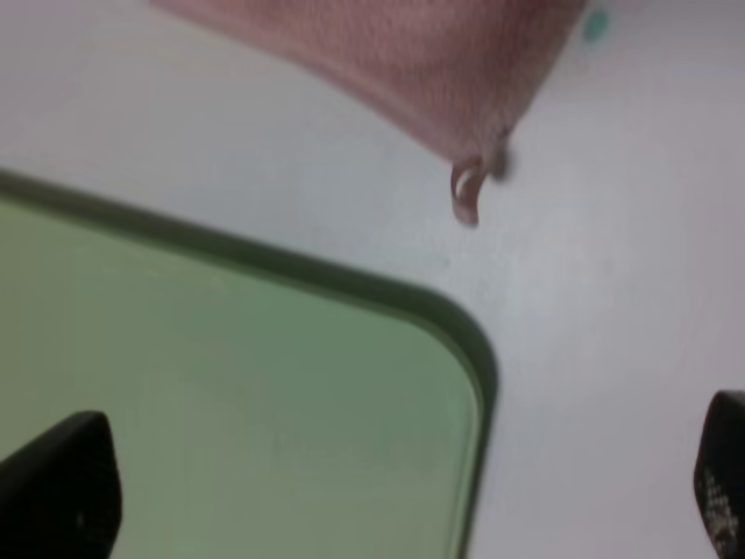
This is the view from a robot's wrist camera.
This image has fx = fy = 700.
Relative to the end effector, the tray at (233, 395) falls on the left.
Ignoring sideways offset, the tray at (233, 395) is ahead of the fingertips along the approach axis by 17 centimetres.
